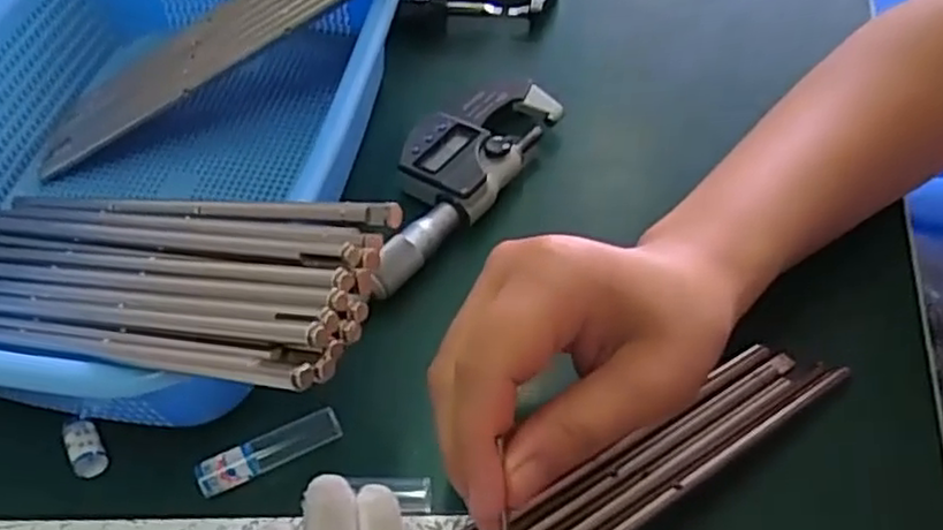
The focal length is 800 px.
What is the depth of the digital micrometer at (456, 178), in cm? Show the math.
Endpoints: (544, 91), (373, 299)
Actual size ≈ 12.7 cm
Size in pixels = √((544 - 373)² + (299 - 91)²) = 269 px
Distance = focal length · actual size / size in pixels = 800 · 12.7 / 269 = 37.8 cm
